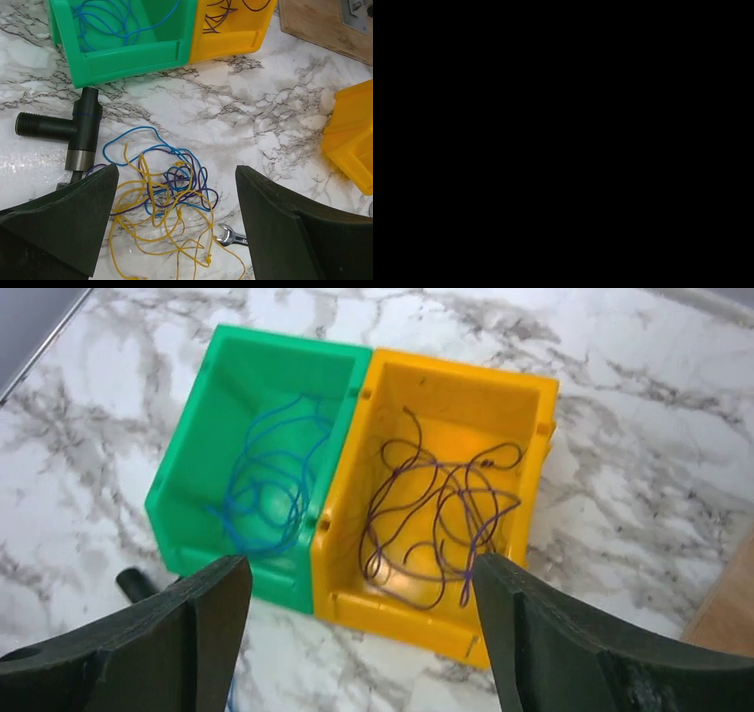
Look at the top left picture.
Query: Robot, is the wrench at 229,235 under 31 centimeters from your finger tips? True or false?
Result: true
